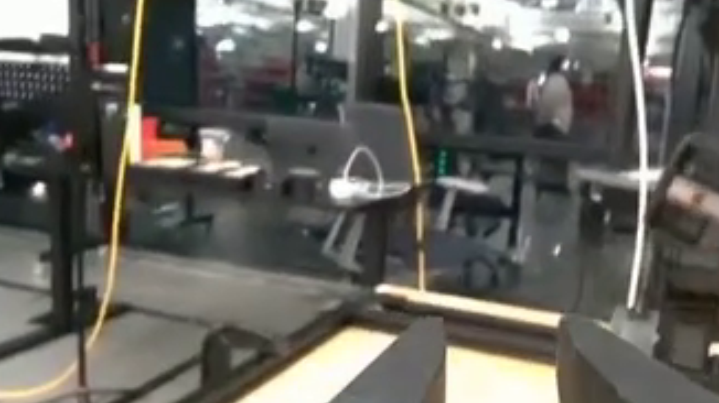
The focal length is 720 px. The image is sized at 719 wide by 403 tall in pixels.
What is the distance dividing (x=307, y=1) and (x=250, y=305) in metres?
1.451

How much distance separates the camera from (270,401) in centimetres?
60.4

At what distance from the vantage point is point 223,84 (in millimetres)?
3614

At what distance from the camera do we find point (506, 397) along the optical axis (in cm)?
62.9

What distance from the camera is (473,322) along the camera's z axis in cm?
78.9

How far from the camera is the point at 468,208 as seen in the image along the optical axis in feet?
11.193

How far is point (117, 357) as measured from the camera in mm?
2736

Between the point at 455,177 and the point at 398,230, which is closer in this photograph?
the point at 398,230

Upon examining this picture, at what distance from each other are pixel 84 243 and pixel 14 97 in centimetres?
78.5

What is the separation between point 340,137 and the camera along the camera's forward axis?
2.329m

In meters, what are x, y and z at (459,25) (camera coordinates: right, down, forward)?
(0.477, -0.827, 3.342)

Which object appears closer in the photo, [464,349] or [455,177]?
[464,349]

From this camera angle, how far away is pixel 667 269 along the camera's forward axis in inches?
26.31

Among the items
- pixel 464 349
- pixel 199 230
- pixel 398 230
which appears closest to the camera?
pixel 464 349

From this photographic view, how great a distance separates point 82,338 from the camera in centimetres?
266.3

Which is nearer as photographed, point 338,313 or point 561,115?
point 338,313

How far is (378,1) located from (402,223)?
1233 millimetres

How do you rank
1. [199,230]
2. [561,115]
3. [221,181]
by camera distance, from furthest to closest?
[199,230] → [561,115] → [221,181]

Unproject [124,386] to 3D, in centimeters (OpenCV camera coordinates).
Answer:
(-79.6, 63.5, 251.2)

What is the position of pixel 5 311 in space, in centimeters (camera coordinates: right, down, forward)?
(-149.5, 47.2, 317.7)

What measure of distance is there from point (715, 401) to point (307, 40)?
3483 mm

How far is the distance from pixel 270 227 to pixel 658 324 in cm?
315.1

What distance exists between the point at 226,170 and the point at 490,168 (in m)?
1.516
